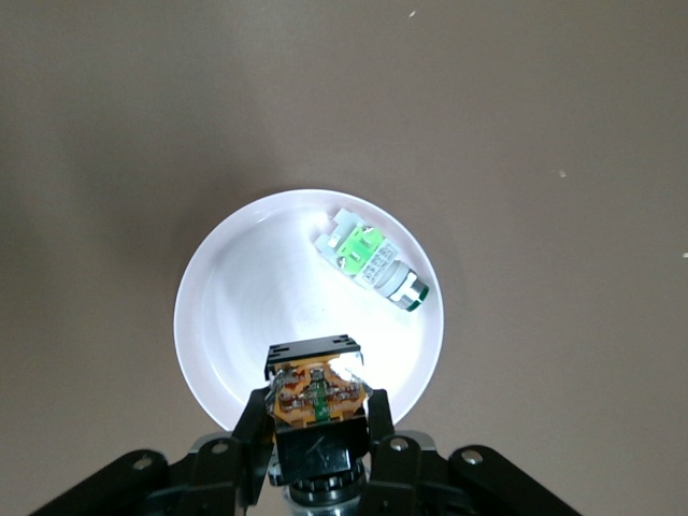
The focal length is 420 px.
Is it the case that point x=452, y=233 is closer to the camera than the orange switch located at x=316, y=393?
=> no
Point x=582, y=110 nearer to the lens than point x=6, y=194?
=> no
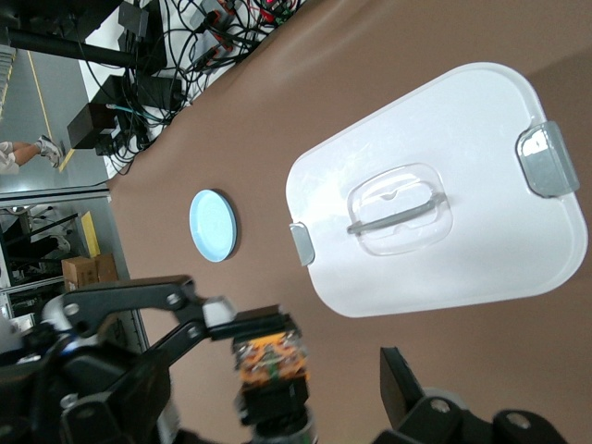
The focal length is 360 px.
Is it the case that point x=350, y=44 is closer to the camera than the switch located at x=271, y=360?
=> no
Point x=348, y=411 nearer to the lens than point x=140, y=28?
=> yes
